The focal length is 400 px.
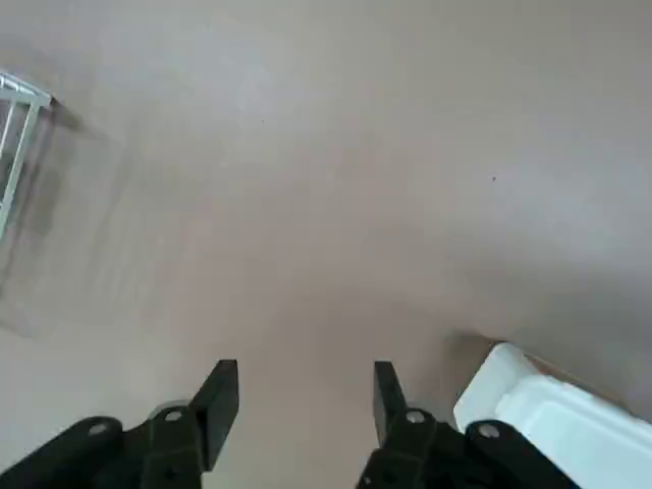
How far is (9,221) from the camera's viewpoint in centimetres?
55.6

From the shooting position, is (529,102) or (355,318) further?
(355,318)

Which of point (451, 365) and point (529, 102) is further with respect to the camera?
point (451, 365)

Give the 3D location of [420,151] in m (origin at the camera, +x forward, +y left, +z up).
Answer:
(0.492, -0.115, 0.123)

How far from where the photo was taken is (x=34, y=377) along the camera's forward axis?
612mm

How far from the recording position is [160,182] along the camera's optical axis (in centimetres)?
52.7

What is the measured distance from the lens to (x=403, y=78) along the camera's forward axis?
47.5 centimetres

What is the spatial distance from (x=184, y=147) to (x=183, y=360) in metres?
0.307

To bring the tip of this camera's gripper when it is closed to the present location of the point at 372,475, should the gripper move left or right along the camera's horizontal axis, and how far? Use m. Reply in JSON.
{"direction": "right", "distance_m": 0.017}

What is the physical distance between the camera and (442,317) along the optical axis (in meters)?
0.538

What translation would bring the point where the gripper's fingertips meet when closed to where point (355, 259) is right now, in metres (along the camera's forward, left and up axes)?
(0.374, -0.045, 0.038)

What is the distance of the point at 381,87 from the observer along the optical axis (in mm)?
479

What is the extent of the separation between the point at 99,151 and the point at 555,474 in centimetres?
59.4

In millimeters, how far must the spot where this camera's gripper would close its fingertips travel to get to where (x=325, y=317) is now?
397

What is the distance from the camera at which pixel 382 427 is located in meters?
0.118

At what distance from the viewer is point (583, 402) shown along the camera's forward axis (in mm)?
425

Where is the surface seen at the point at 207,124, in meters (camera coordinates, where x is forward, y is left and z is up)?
(0.506, 0.155, 0.161)

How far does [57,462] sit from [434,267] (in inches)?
18.87

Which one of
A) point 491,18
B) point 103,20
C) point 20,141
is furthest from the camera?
point 20,141

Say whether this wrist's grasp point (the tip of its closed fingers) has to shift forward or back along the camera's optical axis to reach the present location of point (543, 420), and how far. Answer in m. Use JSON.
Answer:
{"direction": "forward", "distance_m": 0.262}

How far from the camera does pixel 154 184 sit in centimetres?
52.9

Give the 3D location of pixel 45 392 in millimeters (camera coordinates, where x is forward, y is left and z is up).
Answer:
(617, 445, -225)

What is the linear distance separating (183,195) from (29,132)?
0.731 feet

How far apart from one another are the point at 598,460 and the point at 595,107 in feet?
1.320

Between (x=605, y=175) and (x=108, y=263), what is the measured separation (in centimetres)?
66.7

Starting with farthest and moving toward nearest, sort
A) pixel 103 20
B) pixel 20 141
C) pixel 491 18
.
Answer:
pixel 20 141 → pixel 103 20 → pixel 491 18
